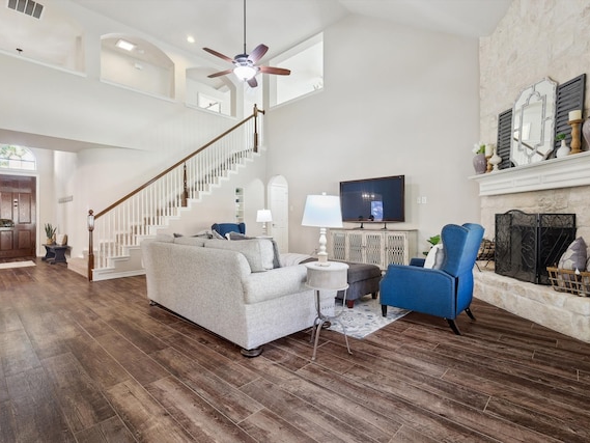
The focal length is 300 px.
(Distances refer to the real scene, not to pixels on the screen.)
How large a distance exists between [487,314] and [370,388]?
2175 mm

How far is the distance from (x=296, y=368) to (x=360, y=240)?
3.71 metres

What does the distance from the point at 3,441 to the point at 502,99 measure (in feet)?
18.3

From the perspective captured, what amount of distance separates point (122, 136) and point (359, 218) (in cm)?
526

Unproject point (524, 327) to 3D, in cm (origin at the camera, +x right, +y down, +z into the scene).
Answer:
(225, 104, 290)

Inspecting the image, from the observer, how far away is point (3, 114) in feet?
16.2

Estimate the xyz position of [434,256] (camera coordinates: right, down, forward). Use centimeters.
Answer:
(139, 35, 293)

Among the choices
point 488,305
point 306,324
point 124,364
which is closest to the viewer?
point 124,364

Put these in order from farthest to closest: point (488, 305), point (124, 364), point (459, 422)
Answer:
1. point (488, 305)
2. point (124, 364)
3. point (459, 422)

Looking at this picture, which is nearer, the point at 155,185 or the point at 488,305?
the point at 488,305

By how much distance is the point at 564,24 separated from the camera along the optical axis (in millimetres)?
3100

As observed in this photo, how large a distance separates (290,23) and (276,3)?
28.4 inches

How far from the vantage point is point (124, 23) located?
20.7 feet

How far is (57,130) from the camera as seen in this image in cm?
548

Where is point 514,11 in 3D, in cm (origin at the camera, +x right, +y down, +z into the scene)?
(275, -262, 369)

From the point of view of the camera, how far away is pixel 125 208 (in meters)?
5.67

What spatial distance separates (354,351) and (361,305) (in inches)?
50.4

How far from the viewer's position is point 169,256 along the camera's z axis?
318 centimetres

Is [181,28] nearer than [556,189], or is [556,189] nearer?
[556,189]

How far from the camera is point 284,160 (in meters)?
7.65

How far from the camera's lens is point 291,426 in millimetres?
1540

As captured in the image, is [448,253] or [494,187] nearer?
[448,253]

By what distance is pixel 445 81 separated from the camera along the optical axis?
15.7ft
